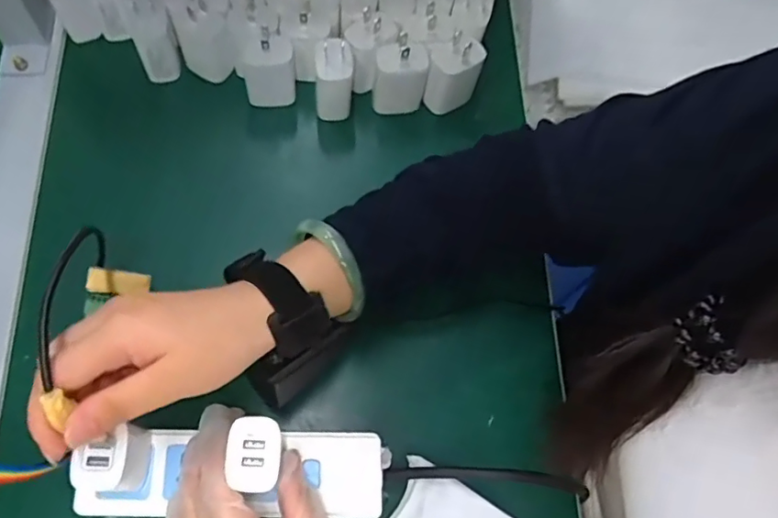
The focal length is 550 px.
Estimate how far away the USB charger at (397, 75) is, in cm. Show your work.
Edge pixels: (405, 35), (396, 115)
Real span ≈ 6.5 cm
Span in the image = √((405 − 396)² + (115 − 35)²) = 81 px
Distance from the camera = focal length × real span / span in the image = 550 × 6.5 / 81 = 44.1 cm
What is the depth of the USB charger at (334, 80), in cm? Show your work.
Edge pixels: (334, 37), (334, 122)
Real span ≈ 6.8 cm
Span in the image = 122 − 37 = 85 px
Distance from the camera = focal length × real span / span in the image = 550 × 6.8 / 85 = 44.0 cm
